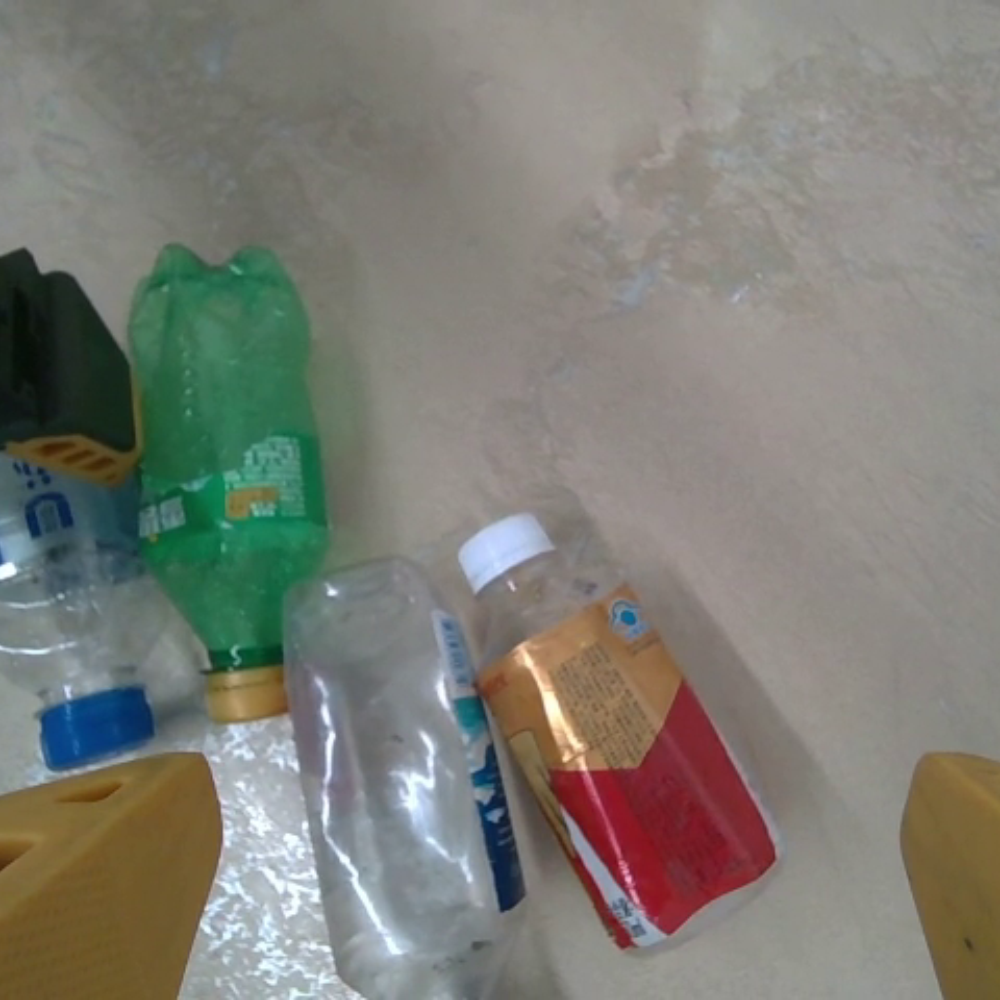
After rotating the frame by 180°, which direction from the soda bottle seen at (x=38, y=586), right or left, would you look to find the red-labelled bottle seen at (x=621, y=773)?
left

If the red-labelled bottle seen at (x=621, y=773) got shoved toward the soda bottle seen at (x=38, y=586), would it move to the right from the camera's view?
no

If a gradient fades the image to black at its bottom edge, which of the red-labelled bottle seen at (x=621, y=773) or the green bottle seen at (x=228, y=480) would be dimmed more?
the red-labelled bottle

